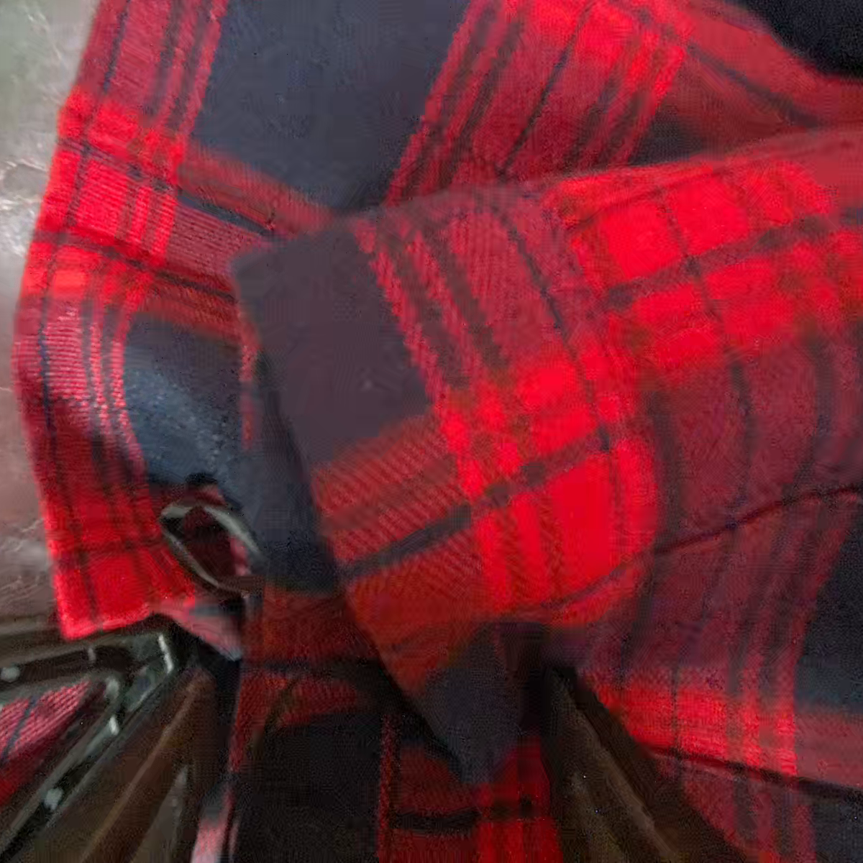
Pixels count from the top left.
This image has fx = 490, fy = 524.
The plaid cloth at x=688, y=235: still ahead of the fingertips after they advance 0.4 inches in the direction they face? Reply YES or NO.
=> YES
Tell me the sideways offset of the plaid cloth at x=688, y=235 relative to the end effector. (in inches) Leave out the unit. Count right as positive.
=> +2.1
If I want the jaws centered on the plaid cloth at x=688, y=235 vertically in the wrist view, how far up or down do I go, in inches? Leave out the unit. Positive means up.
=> +3.0
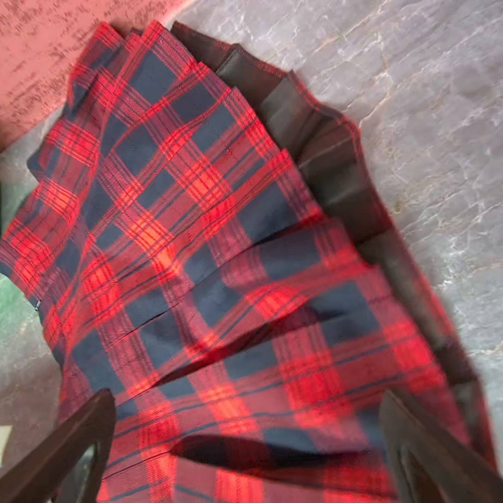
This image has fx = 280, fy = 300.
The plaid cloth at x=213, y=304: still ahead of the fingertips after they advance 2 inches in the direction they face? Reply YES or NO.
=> YES
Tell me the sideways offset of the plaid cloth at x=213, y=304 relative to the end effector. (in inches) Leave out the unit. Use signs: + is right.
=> -1.0
